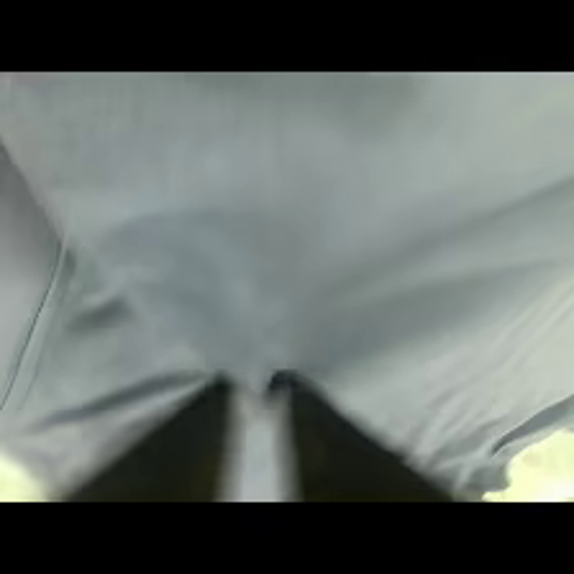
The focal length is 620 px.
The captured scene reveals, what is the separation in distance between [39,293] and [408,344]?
0.561 ft

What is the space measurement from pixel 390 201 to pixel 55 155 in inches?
4.73

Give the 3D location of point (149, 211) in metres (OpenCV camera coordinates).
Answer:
(-0.035, -0.026, 0.185)

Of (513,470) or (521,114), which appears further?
(513,470)

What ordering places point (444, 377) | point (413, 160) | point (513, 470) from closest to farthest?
point (413, 160), point (444, 377), point (513, 470)

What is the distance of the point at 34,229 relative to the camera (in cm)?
17.2

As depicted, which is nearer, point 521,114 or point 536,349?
point 521,114

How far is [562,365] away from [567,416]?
2.92 inches

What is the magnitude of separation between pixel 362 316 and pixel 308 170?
3.22 inches

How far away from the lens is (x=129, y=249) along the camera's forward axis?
0.191 meters

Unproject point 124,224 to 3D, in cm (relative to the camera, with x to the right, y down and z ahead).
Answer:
(-4.3, -2.2, 18.4)

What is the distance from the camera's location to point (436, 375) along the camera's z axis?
1.040 feet

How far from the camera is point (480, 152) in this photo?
231mm

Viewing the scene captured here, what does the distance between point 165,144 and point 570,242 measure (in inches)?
8.44

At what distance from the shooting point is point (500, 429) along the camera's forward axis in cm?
39.4

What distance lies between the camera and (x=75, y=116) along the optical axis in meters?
0.158

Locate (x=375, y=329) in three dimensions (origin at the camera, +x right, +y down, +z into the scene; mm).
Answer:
(47, 14, 270)

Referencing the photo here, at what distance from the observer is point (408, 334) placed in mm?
283

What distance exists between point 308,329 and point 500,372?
15.3 centimetres

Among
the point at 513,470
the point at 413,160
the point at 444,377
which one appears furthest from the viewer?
the point at 513,470

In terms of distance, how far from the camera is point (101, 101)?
0.520ft

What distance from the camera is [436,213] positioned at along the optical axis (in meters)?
0.241
